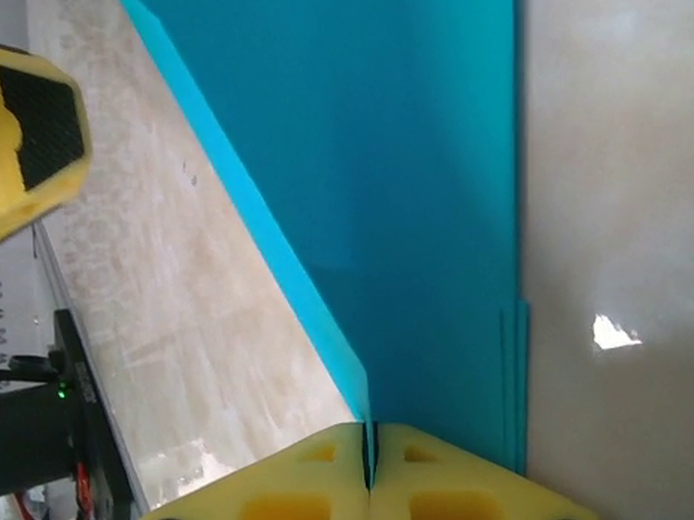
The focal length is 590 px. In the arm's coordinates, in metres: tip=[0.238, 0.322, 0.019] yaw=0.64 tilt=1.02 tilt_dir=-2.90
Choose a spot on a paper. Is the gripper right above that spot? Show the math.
Paper: at (384, 123)
Spot straight below the gripper: (419, 440)
Error right in the image ≈ 0.007 m, ignoring height (the point only appears left of the landing spot because of the viewpoint)
Error up in the image ≈ 0.052 m
Image right, in the arm's axes = (cos(yaw), sin(yaw)) = (cos(0.64), sin(0.64)) = (0.802, 0.597)
Image up, in the arm's axes = (-sin(yaw), cos(yaw)) = (-0.597, 0.802)
Move = error right × image right + error up × image up = 0.007 × (0.802, 0.597) + 0.052 × (-0.597, 0.802) = (-0.025, 0.046) m
New position = tip + move = (0.238, 0.322) + (-0.025, 0.046) = (0.213, 0.368) m
Distance to move = √((-0.025)² + 0.046²) = 0.052 m
Lined up (within 0.02 m)? 0.052 ≥ 0.02, so no
